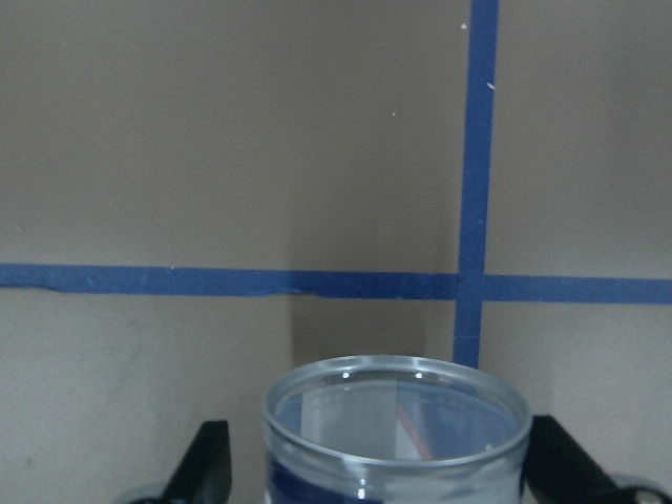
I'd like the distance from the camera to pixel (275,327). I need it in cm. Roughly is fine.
About 18 centimeters.
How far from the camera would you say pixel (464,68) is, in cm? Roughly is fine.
It's about 17 centimeters away.
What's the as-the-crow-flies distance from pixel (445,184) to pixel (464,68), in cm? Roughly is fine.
I'd say 4 centimeters.
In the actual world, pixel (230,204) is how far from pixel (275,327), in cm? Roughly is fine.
About 5 centimeters apart.
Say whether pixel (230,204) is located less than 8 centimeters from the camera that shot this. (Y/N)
N
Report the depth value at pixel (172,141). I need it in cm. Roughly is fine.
That's 17 centimeters.
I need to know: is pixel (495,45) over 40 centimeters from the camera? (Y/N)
N
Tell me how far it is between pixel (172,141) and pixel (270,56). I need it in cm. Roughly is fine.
Around 4 centimeters.
